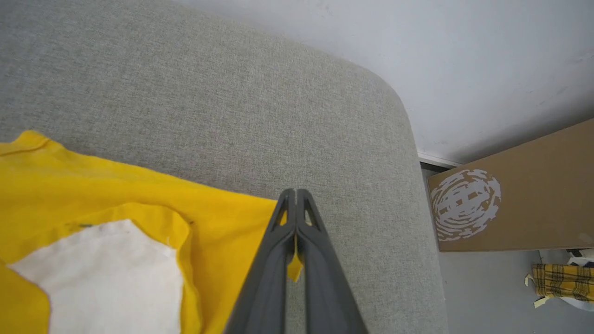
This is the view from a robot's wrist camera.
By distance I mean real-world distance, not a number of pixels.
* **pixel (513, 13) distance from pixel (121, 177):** 47.2 centimeters.
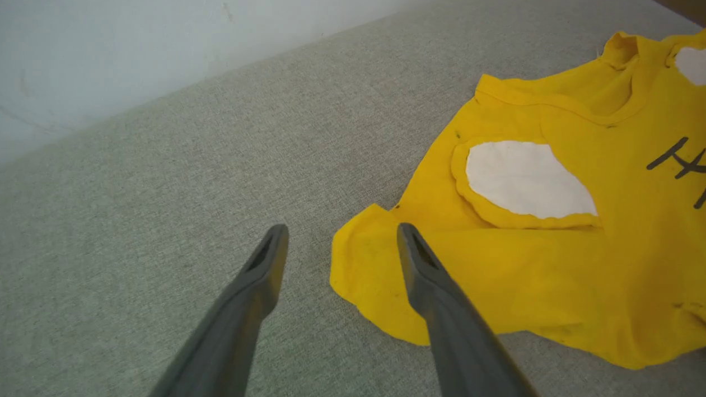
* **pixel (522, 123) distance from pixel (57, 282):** 31.3 centimeters.
